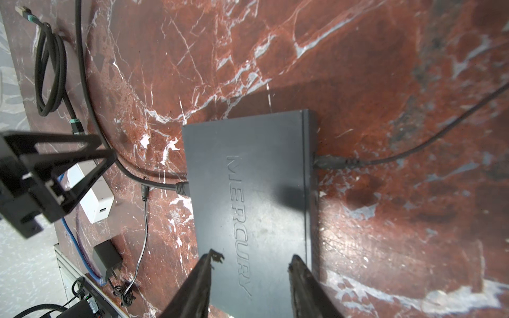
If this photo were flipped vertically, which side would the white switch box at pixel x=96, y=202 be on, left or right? Left
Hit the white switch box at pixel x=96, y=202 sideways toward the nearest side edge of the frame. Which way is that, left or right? Left
